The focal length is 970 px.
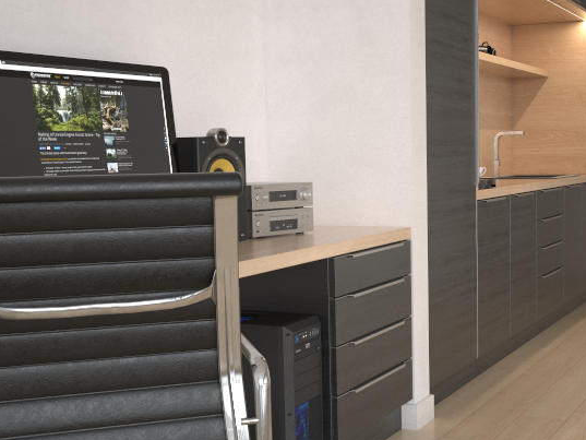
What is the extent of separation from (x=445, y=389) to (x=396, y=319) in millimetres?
741

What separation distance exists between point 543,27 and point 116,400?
5.50 meters

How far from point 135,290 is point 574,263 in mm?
4653

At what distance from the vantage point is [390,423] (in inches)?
136

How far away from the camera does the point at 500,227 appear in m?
4.45

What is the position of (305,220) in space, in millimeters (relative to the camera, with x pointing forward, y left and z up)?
(3283, -42, 0)

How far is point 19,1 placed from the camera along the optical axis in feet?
8.62

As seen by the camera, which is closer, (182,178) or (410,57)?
(182,178)

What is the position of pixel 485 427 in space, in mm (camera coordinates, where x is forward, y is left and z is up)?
(3522, -710, -767)

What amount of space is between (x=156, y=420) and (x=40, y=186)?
0.47m

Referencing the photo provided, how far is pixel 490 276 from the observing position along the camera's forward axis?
433cm

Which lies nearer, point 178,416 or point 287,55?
point 178,416

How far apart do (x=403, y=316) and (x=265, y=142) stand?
2.85ft

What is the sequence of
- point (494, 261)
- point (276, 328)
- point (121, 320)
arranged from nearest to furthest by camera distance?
point (121, 320) < point (276, 328) < point (494, 261)

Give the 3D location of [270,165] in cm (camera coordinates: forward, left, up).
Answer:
(375, 9, 21)

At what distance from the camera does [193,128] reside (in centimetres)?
333

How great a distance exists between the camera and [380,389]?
10.7ft

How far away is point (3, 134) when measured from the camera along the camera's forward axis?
2.42 meters

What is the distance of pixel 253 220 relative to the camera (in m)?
3.11

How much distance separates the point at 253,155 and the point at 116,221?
2130 mm

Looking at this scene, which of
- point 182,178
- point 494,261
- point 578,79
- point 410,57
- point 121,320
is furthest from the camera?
point 578,79

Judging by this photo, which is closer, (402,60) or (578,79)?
(402,60)

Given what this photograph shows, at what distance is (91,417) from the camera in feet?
5.38
